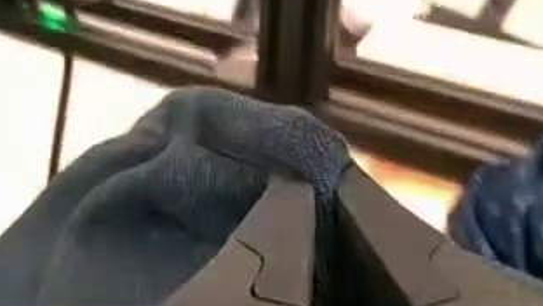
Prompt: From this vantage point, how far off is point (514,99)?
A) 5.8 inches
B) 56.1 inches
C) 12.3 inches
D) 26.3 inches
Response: C

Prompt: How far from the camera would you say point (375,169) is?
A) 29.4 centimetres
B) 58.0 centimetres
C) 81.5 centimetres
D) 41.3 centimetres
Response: A

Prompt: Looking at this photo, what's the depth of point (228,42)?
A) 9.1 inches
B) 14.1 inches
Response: B

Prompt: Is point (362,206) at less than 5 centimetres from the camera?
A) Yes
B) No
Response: B

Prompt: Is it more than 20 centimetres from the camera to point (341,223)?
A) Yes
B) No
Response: B

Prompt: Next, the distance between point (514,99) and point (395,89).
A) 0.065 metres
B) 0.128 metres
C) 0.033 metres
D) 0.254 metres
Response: A

